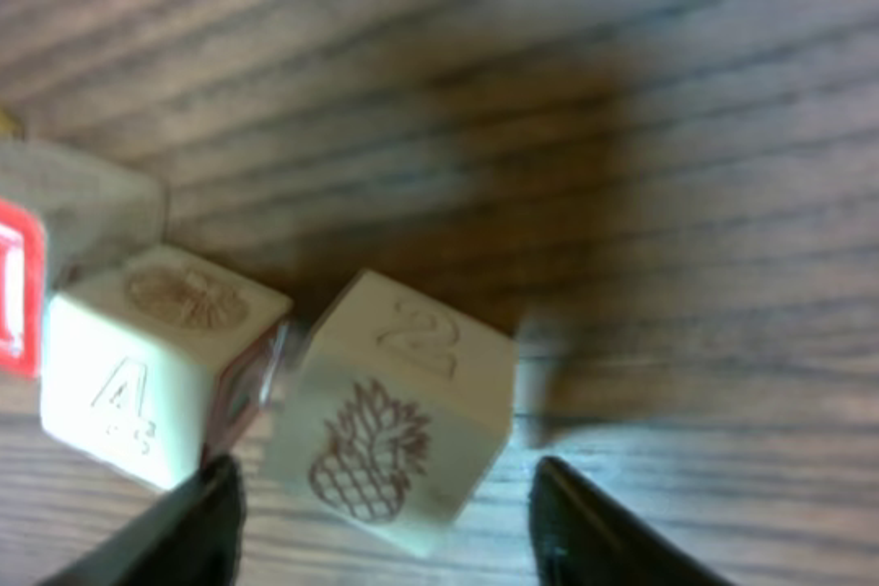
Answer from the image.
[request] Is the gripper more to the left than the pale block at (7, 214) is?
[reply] no
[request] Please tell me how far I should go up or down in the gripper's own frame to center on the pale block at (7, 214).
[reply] 50 millimetres up
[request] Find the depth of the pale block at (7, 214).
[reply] 76 millimetres
